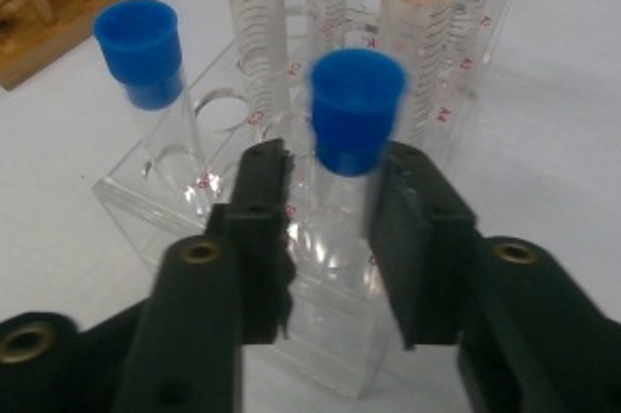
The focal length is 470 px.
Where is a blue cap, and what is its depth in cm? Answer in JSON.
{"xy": [135, 31], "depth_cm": 9.2}
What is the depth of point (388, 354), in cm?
16.0
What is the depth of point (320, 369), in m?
0.147
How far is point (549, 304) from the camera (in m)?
0.059
